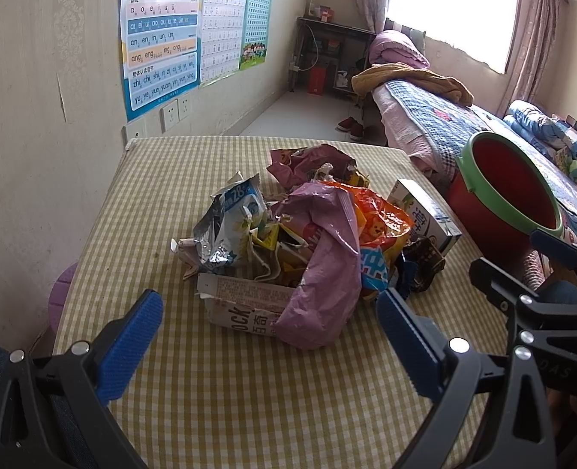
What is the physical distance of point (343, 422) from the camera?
169mm

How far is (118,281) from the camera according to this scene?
221 mm

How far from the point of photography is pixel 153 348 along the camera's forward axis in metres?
0.187

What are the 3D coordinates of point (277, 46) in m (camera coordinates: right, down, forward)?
(-0.059, -1.322, 1.521)

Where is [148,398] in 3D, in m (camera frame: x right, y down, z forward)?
(-0.106, 0.132, 0.156)

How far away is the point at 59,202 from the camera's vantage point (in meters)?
0.435

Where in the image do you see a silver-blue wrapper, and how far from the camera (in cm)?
(226,222), 21.7 cm

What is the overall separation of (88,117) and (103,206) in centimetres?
36.0

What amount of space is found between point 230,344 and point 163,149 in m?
0.344

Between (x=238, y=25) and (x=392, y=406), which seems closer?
(x=392, y=406)

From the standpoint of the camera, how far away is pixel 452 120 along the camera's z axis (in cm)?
75.3

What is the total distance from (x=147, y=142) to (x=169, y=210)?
0.656ft

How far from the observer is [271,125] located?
5.169 feet

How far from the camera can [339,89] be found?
7.302ft

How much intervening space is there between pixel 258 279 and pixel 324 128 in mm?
1658

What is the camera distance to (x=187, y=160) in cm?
38.1

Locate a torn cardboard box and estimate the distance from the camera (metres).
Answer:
(243, 308), 0.195 metres

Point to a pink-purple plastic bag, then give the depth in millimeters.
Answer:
(324, 282), 189 millimeters

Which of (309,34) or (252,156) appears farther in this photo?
(309,34)

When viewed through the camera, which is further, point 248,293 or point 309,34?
point 309,34
